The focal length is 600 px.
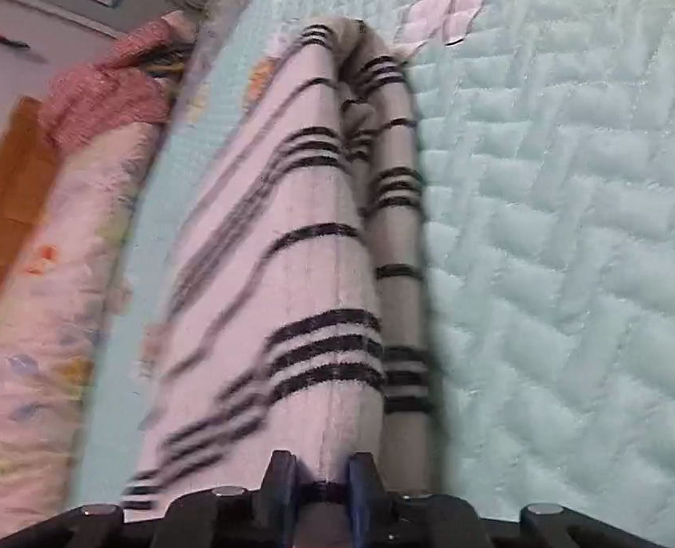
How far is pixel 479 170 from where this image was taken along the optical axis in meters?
0.213

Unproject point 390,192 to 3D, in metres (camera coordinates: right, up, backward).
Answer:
(0.022, 0.034, -0.246)

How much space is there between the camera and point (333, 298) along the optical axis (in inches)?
6.82

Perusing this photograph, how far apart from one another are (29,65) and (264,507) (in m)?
2.654

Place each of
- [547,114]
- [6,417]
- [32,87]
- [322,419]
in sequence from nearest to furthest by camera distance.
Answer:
1. [322,419]
2. [547,114]
3. [6,417]
4. [32,87]

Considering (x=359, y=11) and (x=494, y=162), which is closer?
(x=494, y=162)

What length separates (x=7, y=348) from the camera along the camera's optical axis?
1.017 m

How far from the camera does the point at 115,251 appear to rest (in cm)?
121.2

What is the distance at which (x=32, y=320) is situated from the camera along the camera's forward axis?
105.3 centimetres

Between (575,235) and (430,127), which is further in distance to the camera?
(430,127)

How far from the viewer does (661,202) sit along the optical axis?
0.439 feet

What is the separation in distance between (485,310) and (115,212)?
120.1 cm

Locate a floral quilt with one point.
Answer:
[46, 315]

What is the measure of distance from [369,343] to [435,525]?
80mm

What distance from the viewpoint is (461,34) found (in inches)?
10.19

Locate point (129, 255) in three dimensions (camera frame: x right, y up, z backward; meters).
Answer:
(-0.412, 0.042, -1.139)

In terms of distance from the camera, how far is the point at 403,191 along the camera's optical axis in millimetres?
244

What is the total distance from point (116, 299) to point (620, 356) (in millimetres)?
1111
